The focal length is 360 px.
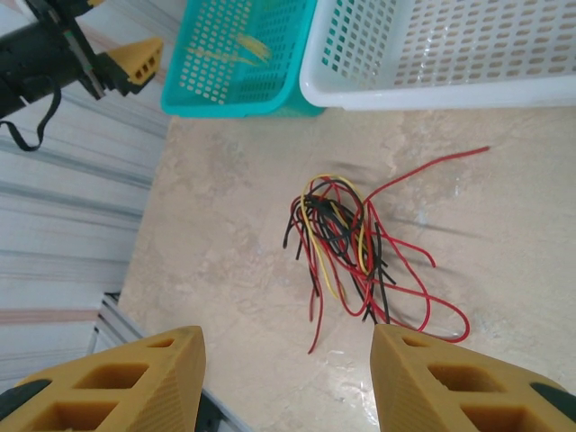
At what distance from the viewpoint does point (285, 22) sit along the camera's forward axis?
21.06 inches

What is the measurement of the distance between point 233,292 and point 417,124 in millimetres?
325

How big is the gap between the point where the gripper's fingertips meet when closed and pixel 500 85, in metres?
0.228

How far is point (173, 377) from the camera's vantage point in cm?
7.2

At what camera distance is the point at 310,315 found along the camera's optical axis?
417mm

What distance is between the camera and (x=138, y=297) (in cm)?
66.4

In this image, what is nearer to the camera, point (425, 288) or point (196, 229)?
point (425, 288)

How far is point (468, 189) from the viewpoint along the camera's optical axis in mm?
332

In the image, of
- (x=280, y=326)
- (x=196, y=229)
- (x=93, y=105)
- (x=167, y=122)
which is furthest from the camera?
(x=167, y=122)

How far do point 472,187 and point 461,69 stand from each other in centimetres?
12.0

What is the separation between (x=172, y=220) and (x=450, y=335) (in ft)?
1.590

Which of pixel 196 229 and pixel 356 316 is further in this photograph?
pixel 196 229

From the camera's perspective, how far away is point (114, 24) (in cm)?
65.8

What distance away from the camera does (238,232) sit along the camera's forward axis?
1.711 ft

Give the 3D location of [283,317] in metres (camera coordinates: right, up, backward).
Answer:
(-0.004, -0.129, -0.441)

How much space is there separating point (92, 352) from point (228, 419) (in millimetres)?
429

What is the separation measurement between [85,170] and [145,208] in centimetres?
13.0

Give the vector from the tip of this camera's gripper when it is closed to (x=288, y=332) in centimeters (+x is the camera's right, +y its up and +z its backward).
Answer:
(0.2, -11.1, -33.8)

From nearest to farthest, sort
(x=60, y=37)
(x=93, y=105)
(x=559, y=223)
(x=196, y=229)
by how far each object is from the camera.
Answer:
(x=559, y=223)
(x=60, y=37)
(x=196, y=229)
(x=93, y=105)

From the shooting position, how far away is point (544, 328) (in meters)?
0.277

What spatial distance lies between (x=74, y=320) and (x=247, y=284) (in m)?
0.458

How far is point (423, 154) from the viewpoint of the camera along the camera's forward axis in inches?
14.41

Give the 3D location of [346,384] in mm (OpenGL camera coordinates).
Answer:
(64, -181, -373)

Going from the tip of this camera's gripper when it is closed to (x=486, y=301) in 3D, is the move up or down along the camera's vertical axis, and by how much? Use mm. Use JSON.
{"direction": "down", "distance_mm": 42}

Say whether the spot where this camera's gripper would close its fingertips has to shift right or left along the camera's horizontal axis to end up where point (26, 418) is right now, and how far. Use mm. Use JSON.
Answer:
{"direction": "left", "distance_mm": 41}

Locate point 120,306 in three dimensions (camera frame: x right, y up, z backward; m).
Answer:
(-0.329, -0.184, -0.699)

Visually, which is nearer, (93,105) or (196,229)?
(196,229)
